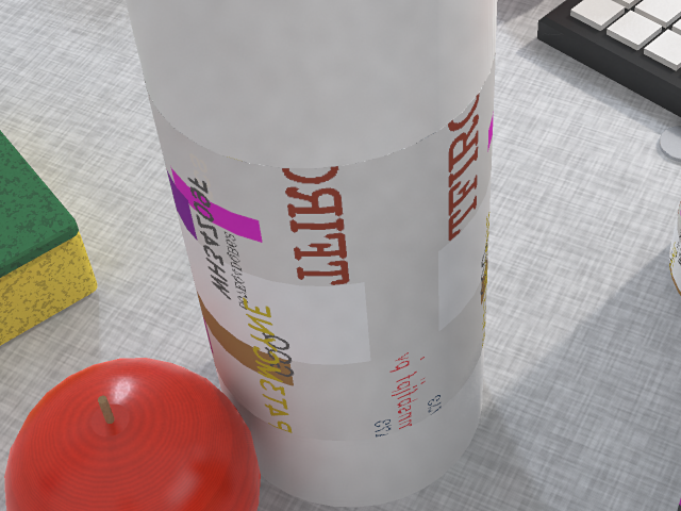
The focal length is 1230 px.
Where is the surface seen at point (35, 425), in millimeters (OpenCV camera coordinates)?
(-86, 48, 348)

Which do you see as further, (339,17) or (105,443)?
(105,443)

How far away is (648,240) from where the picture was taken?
1.509 ft

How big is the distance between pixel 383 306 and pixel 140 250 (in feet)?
0.58

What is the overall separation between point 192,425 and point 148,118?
21.1 cm

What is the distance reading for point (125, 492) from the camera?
33.1cm

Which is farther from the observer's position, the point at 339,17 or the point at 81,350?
the point at 81,350

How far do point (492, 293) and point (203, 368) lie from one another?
108mm

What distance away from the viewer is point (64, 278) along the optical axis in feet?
1.46

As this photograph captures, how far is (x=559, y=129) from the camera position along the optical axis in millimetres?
501

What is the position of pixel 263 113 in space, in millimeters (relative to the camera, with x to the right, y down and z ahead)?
(-17, -31, 267)

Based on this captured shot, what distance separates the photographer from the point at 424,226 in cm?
30.4

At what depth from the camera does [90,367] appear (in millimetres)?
365

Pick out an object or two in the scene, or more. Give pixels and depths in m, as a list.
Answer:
- coin [677,143]: 0.489 m

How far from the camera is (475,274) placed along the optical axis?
1.122 feet

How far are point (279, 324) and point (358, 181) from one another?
0.194 feet

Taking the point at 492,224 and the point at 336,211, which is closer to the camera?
the point at 336,211

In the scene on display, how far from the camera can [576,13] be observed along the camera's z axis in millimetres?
522
